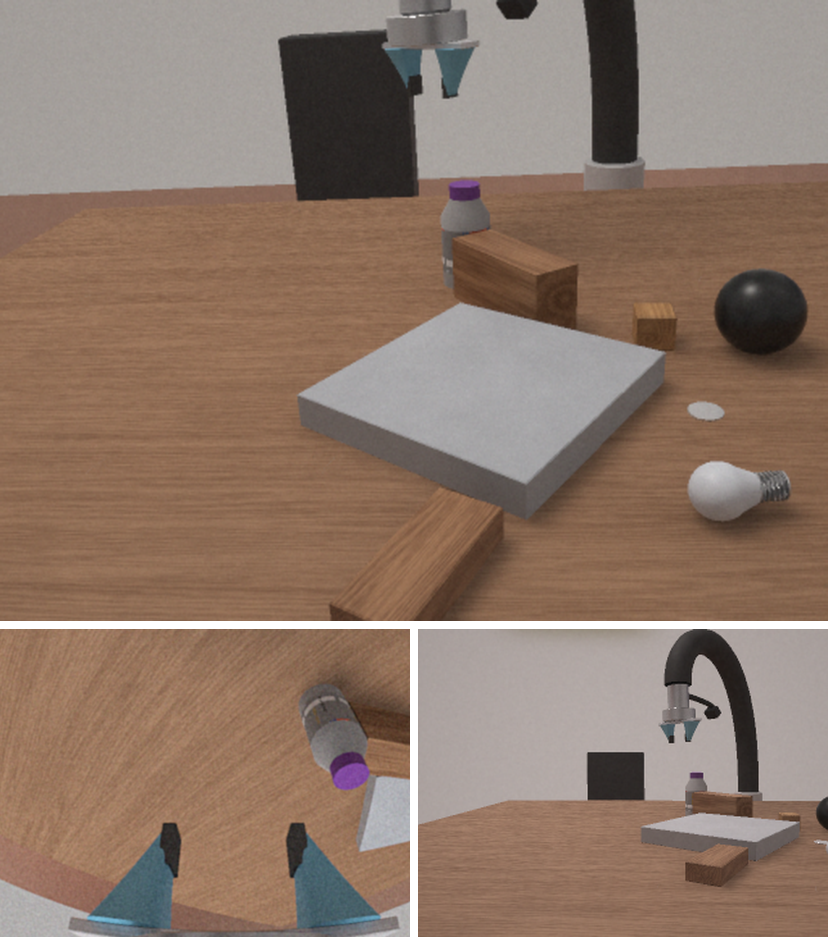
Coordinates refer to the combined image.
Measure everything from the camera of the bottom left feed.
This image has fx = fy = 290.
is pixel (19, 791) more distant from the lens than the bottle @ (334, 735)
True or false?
true

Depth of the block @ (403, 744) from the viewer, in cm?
22.9 cm

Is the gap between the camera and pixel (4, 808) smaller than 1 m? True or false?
true

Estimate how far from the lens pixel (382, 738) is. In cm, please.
23.0 cm

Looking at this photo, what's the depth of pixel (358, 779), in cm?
20.7 cm

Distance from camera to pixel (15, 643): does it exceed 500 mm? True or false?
false

